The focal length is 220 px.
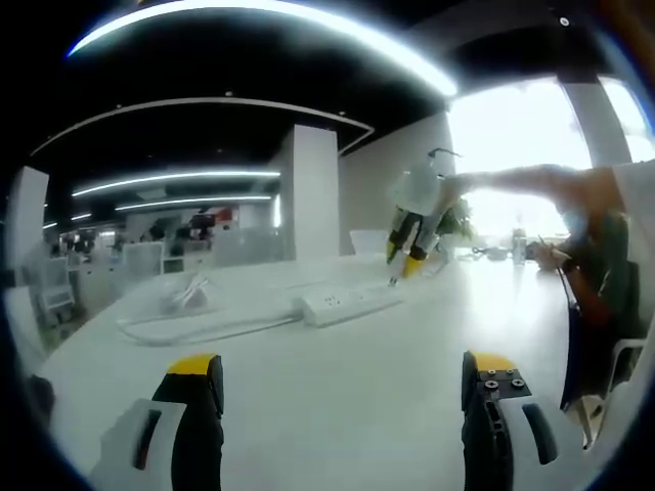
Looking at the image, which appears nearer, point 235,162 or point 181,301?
point 181,301

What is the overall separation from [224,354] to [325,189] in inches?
112.15

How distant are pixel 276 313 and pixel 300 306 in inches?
2.17

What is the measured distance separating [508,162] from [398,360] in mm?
2343

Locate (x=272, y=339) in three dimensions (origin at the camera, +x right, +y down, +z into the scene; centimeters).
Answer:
(-8.3, 10.8, 25.9)

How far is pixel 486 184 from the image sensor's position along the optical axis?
0.890ft

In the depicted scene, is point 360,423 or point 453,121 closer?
point 360,423

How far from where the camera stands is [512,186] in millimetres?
244

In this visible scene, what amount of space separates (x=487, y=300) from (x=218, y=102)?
2.969 m

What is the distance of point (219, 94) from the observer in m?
1.667

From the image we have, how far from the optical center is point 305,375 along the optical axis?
0.595ft

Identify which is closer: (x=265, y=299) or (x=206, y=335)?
(x=206, y=335)

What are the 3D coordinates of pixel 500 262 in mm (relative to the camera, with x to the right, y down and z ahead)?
(733, 27, 764)

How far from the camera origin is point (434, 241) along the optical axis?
333 mm

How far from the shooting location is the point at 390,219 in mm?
2949

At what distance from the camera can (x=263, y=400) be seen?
0.141m

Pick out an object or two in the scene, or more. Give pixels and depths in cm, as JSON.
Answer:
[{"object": "white desk", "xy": [337, 378], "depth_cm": 17.6}]

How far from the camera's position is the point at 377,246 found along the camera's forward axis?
5.402 ft
